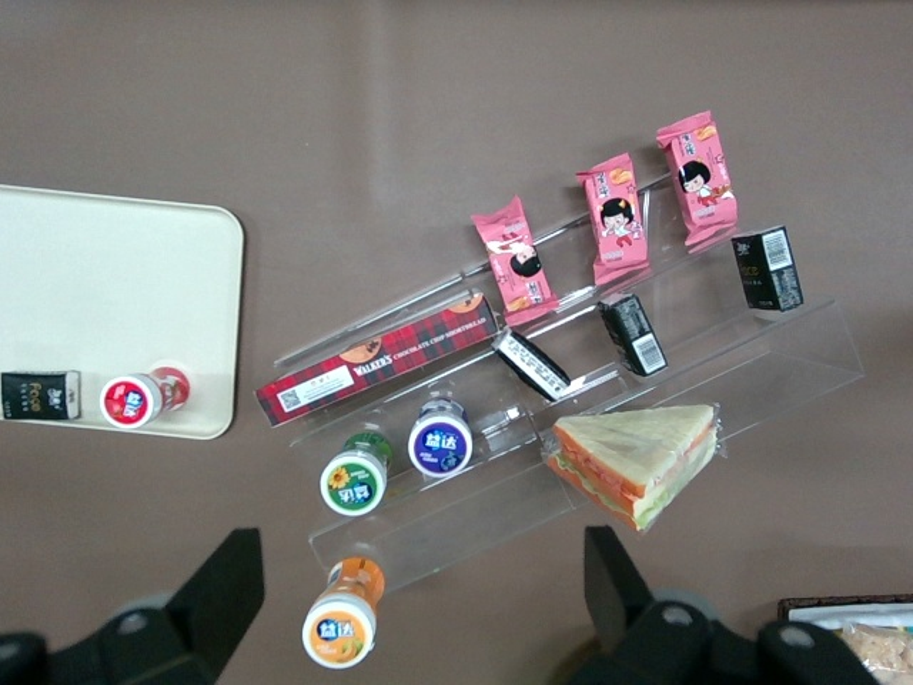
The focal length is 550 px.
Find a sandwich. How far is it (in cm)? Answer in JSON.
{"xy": [638, 460], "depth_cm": 40.9}
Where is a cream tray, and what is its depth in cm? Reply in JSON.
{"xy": [86, 273], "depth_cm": 61.9}
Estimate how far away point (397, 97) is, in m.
0.60
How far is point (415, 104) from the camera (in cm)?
60.4
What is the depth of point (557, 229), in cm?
61.4
